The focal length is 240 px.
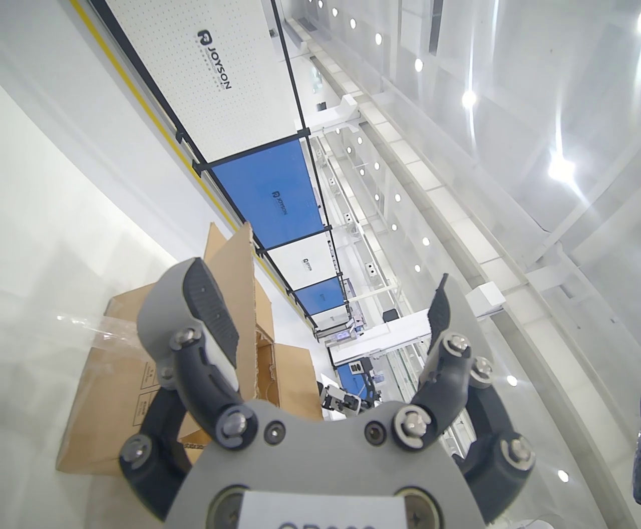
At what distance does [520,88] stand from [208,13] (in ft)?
19.790

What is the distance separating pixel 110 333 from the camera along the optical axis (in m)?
0.346

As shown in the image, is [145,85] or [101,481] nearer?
[101,481]

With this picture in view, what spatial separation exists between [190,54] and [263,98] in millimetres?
596

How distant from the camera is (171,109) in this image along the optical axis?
1.897 meters

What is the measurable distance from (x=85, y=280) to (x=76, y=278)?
1.4 cm

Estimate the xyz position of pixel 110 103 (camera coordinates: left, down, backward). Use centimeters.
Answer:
(131.7, -98.0, -135.0)

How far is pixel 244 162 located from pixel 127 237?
89.78 inches

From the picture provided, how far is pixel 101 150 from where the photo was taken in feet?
3.934

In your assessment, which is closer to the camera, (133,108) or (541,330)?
(133,108)

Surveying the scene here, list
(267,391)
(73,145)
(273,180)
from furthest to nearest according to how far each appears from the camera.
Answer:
(273,180), (73,145), (267,391)

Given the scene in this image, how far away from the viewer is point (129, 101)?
154.4 centimetres

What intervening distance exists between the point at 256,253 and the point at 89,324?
10.911ft

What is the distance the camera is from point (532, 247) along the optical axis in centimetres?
602.3

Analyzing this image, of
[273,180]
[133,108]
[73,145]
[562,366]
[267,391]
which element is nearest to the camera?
[267,391]

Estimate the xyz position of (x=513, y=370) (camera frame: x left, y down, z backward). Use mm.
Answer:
(-5497, 3138, -6791)

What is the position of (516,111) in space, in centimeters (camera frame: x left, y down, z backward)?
(-412.5, -332.9, -489.3)

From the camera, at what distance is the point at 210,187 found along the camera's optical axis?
8.389ft

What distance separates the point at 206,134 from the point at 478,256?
7.506 meters

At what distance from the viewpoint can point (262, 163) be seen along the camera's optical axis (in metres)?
2.498

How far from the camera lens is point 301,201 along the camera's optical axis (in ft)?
10.042

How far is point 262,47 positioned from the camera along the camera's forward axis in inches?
68.13

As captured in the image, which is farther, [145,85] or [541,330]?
[541,330]
